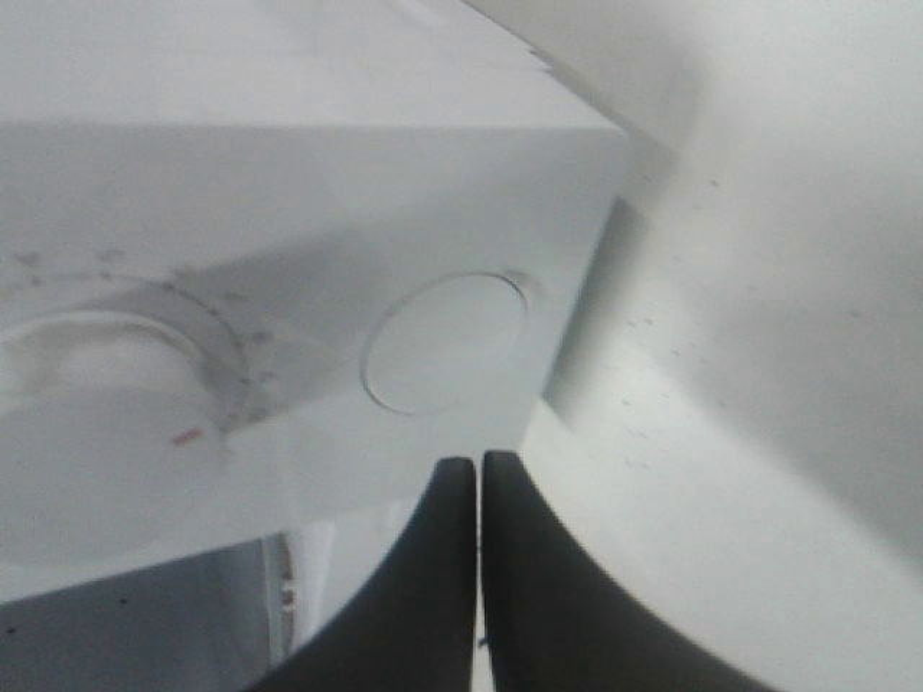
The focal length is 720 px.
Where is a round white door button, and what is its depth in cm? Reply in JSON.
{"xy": [444, 342], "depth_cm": 13.7}
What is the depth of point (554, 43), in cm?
17.1
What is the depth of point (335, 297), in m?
0.119
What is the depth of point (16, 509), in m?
0.099
